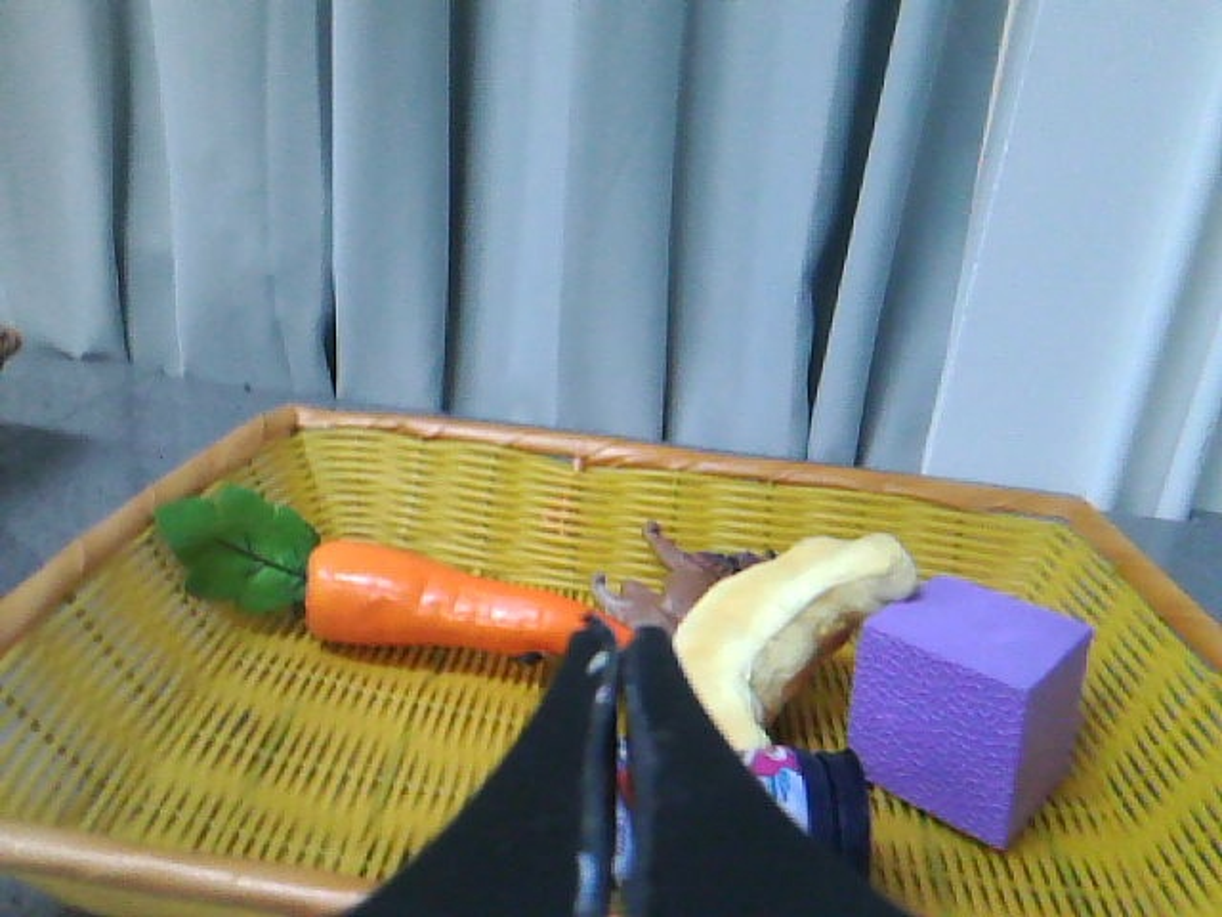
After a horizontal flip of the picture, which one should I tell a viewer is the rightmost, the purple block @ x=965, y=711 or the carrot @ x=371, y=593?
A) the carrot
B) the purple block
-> A
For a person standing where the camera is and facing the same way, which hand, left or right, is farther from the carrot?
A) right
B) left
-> A
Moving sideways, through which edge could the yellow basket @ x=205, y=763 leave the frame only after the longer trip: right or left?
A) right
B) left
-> A
